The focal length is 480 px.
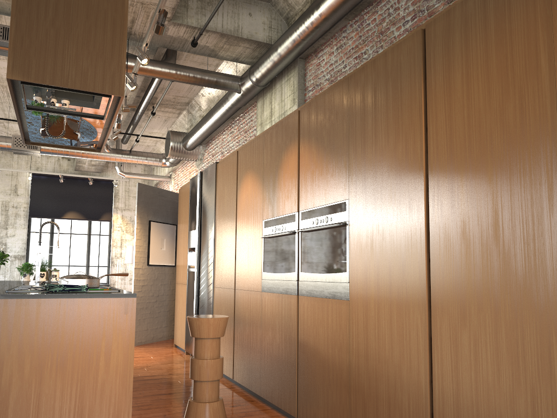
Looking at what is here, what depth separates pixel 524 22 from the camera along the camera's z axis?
2.43 m

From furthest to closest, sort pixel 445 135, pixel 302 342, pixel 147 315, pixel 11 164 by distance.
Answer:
pixel 11 164 → pixel 147 315 → pixel 302 342 → pixel 445 135

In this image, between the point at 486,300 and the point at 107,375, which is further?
the point at 107,375

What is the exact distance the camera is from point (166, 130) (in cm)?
1325

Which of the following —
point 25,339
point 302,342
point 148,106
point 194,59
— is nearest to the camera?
point 25,339

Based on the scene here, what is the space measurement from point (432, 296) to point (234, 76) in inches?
220

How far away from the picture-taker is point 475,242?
2.64 meters

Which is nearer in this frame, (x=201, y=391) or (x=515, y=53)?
(x=515, y=53)

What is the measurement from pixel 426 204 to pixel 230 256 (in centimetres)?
369

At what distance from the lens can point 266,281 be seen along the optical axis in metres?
5.23

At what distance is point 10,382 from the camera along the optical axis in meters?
2.64

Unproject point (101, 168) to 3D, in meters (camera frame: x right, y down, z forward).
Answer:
(-5.61, -1.78, 15.31)

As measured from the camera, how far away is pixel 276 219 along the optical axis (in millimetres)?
5090

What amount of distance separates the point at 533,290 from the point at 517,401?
0.55 m

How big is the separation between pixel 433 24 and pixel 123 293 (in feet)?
8.37

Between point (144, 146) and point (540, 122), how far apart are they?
45.5 feet

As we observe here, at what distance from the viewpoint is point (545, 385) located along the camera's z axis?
223 centimetres

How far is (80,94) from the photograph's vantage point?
3.12 meters

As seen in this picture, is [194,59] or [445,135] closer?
[445,135]

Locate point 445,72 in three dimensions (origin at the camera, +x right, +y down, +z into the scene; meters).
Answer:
(1.01, -0.92, 2.92)

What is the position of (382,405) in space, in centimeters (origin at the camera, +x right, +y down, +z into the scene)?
(71, 124, 331)

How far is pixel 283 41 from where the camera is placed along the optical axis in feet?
20.1

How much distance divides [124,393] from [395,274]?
1.87m
